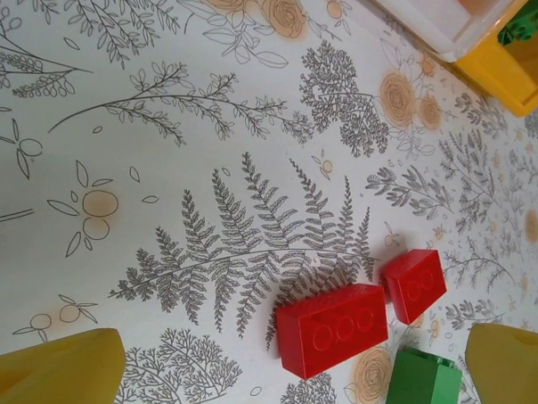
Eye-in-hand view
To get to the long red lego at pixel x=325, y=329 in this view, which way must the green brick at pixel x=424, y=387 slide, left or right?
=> left
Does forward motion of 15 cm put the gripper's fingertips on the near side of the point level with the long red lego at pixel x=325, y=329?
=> no
